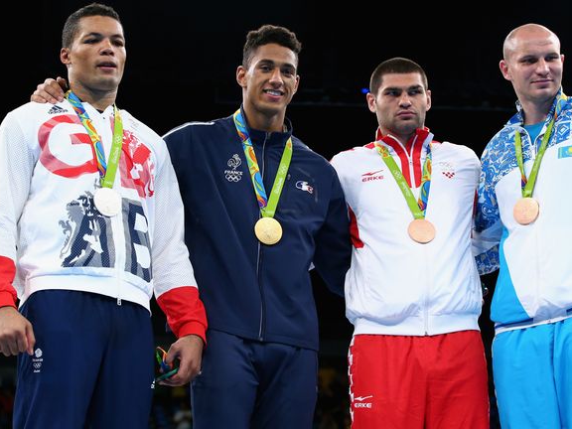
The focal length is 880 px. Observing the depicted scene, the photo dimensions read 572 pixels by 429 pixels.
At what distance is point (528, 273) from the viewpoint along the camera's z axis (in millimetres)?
3627

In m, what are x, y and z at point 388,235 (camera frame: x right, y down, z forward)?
(0.47, 0.10, 3.98)

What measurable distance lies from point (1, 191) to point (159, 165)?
691 mm

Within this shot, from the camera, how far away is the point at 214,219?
12.3 ft

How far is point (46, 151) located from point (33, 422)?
989 millimetres

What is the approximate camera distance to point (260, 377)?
361 centimetres

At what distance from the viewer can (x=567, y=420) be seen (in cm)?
343

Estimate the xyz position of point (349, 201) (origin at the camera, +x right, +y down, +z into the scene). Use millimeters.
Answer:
(302, -64, 4214)

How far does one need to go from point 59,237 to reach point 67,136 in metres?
0.42

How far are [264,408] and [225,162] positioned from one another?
3.52 feet

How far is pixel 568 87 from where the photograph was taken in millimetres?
8733

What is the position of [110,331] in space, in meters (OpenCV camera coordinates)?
(-0.63, 0.42, 3.19)

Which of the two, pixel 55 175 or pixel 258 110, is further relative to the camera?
pixel 258 110

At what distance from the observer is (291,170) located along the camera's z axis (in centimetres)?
400

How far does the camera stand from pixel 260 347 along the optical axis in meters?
3.60

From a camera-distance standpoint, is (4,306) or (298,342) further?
(298,342)

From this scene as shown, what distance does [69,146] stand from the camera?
132 inches

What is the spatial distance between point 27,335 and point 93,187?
619mm

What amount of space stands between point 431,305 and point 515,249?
441 millimetres

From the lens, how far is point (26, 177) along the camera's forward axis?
329cm
